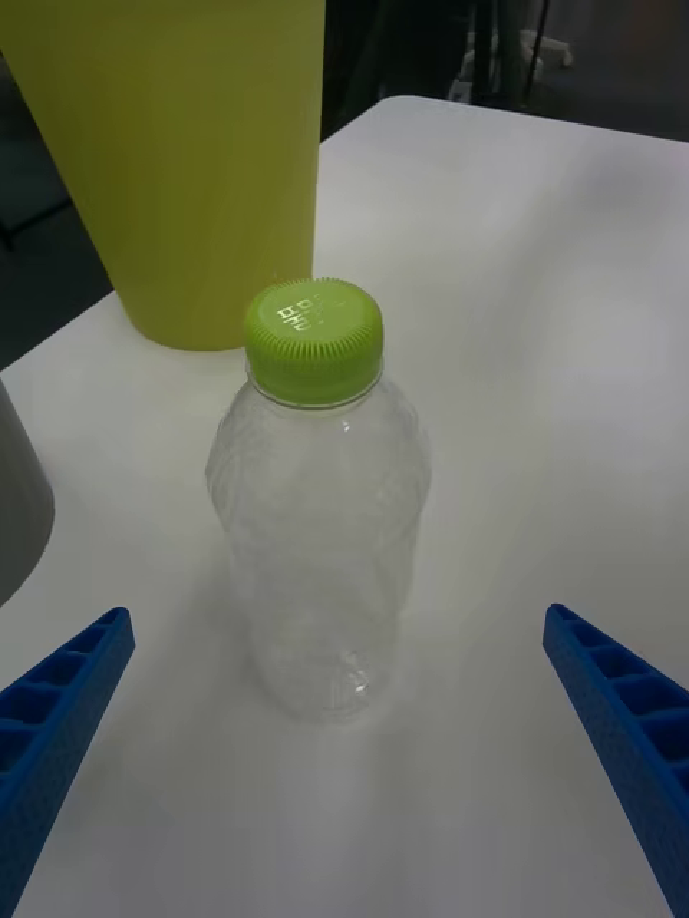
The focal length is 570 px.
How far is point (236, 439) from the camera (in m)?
0.14
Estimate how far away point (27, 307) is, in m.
1.89
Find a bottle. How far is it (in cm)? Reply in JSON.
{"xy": [319, 485], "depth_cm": 13.8}
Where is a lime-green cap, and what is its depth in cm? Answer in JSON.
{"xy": [297, 342], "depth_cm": 11.7}
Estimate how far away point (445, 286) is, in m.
0.49
